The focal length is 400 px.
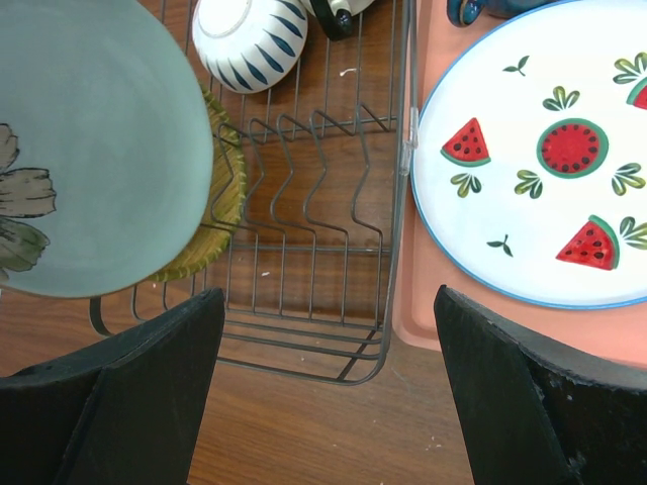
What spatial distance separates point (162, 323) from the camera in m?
0.11

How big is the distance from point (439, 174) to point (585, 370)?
0.788 ft

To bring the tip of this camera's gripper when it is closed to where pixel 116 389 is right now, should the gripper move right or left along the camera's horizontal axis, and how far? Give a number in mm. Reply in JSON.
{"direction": "left", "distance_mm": 40}

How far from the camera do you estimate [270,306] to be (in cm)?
38.2

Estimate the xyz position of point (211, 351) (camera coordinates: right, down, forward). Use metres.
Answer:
(-0.041, 0.035, 0.135)

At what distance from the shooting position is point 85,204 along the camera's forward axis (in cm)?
24.6

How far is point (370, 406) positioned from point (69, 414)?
0.989ft

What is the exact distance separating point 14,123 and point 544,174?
0.32 meters

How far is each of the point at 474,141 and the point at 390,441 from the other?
246 mm

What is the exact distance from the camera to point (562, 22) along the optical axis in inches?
10.48

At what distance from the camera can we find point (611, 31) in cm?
25.7

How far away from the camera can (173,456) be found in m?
0.10

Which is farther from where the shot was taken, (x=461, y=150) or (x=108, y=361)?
(x=461, y=150)

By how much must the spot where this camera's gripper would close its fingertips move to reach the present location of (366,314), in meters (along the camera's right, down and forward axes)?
(0.031, 0.039, 0.193)

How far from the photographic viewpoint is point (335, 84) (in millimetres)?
373

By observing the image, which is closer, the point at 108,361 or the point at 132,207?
the point at 108,361

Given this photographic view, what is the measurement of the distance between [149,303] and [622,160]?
458 mm

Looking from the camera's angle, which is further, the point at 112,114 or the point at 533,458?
the point at 112,114

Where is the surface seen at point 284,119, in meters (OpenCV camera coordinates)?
(-0.047, -0.128, 0.395)

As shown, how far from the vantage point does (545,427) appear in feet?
0.24

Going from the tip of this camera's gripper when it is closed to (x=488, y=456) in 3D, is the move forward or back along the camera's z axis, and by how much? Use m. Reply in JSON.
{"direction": "back", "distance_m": 0.049}

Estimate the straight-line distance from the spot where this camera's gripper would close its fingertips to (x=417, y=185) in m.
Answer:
0.17

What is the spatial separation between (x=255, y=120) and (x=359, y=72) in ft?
0.36

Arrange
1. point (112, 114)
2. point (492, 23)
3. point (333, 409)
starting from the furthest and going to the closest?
point (333, 409) → point (492, 23) → point (112, 114)

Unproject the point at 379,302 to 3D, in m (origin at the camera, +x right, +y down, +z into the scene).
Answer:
(0.041, 0.046, 0.337)

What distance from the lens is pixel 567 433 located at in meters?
0.07

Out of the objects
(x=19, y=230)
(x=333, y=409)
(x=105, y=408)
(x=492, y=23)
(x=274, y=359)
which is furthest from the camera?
(x=274, y=359)
